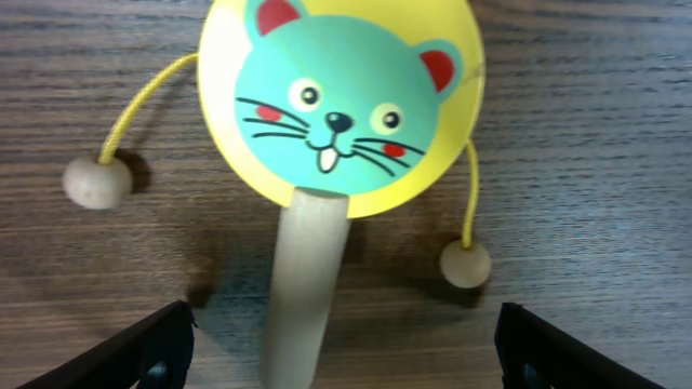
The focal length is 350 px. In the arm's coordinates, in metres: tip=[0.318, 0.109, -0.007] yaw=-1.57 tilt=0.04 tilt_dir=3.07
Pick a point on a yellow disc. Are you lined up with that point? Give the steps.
Yellow disc: pixel (342, 80)
Going straight down, the gripper lands at: (344, 301)
Gap right in the image ~ 0.000 m
Gap up in the image ~ 0.063 m
Image right, in the arm's axes = (cos(yaw), sin(yaw)) = (cos(-1.57), sin(-1.57)) = (0.001, -1.000)
Image up, in the arm's axes = (-sin(yaw), cos(yaw)) = (1.000, 0.001)
Move = gap right * image right + gap up * image up = 0.000 * (0.001, -1.000) + 0.063 * (1.000, 0.001) = (0.063, 0.000) m
Target = tip + move = (0.318, 0.109) + (0.063, 0.000) = (0.381, 0.109) m
Distance to move = sqrt(0.063**2 + 0.000**2) = 0.063 m
Lined up (within 0.02 m)? 0.063 >= 0.02, so no
